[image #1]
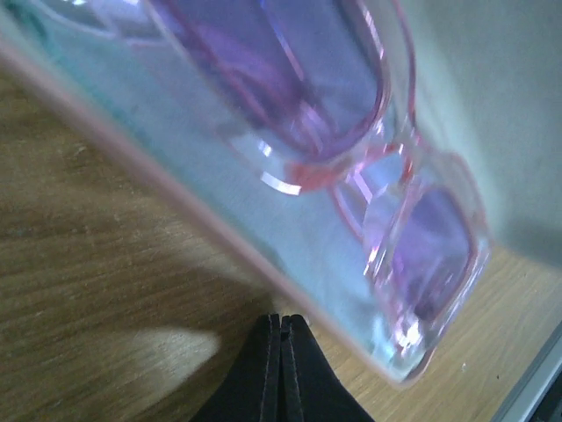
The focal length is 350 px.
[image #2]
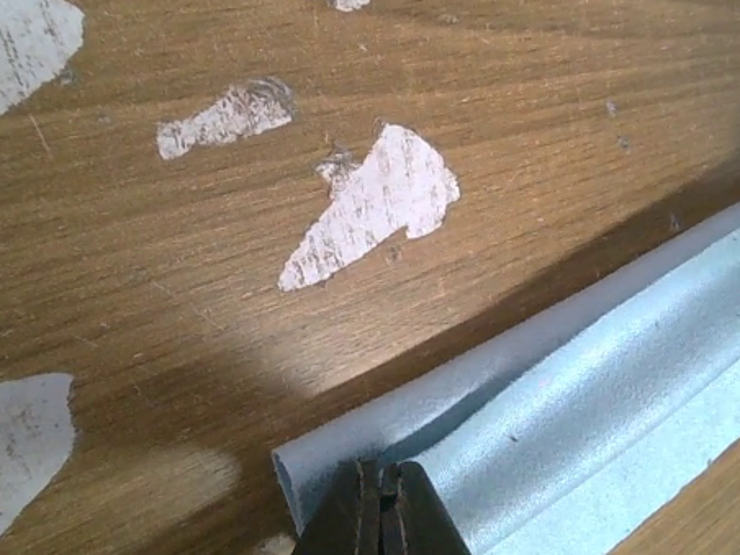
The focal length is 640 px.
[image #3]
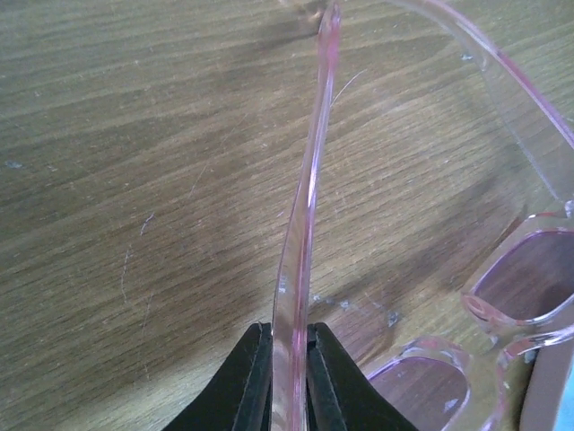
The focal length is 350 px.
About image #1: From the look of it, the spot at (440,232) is 15.0 centimeters from the camera.
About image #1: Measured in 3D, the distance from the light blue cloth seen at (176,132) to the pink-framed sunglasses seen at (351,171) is 5.8 centimeters.
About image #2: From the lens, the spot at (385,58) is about 9.6 centimeters away.
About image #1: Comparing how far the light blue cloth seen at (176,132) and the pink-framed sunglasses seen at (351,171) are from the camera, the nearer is the light blue cloth.
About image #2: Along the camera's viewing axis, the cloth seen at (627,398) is 11.6 centimeters out.
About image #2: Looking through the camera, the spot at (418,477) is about 8.6 centimeters away.
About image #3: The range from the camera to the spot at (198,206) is 10.5 centimeters.
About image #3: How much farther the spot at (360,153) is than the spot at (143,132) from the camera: 2.5 centimeters.
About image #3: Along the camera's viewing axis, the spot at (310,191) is 11.9 centimeters out.
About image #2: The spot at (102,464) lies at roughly 8.5 centimeters from the camera.
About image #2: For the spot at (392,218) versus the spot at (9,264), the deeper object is the spot at (392,218).
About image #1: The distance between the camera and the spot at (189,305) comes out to 8.3 centimeters.
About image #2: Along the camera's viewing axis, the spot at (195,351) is 8.9 centimeters out.
